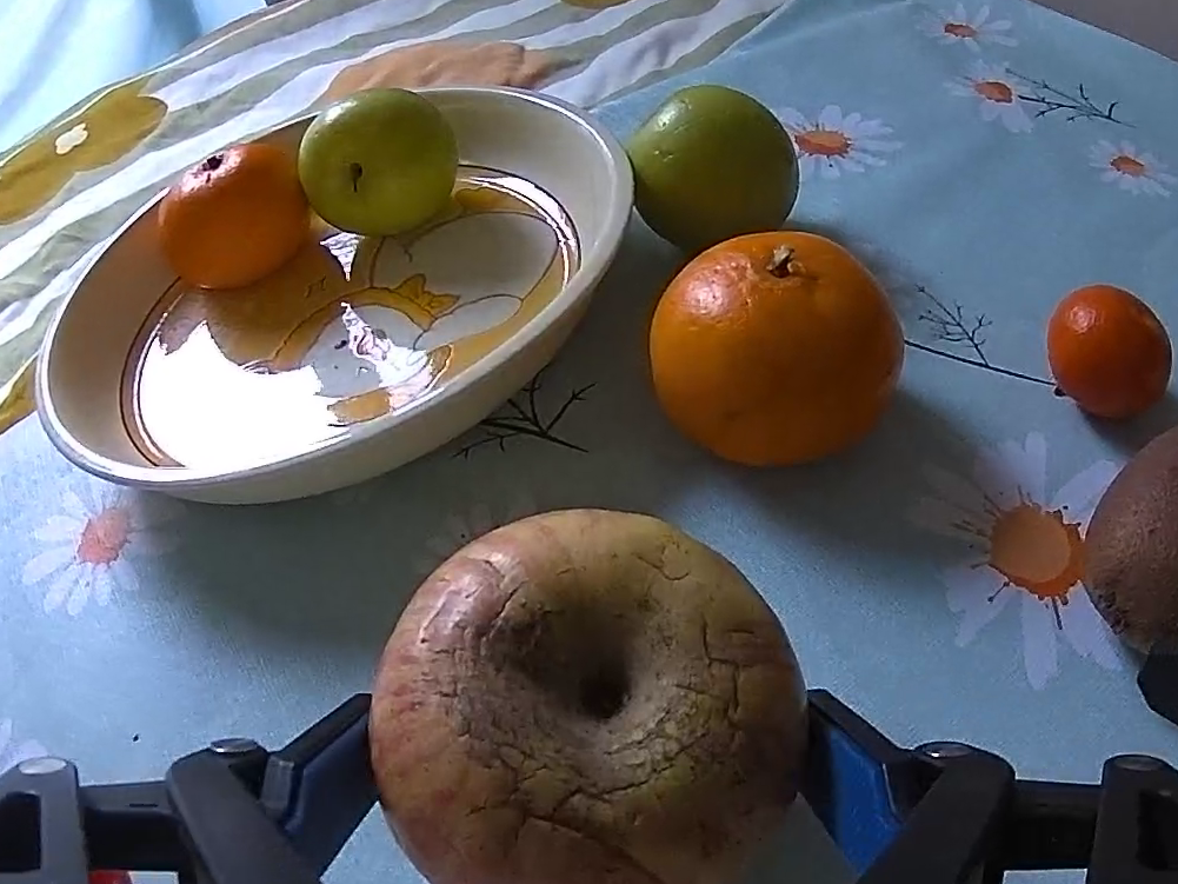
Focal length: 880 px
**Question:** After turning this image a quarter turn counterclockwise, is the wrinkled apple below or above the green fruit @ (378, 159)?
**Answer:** Above.

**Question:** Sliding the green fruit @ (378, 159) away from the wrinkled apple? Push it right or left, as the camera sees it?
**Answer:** Left.

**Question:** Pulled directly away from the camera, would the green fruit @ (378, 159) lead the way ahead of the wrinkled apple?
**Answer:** Yes.

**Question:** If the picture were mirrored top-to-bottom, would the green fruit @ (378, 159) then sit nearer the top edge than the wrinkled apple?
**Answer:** No.

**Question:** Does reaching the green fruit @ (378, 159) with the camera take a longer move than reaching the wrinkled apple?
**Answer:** Yes.

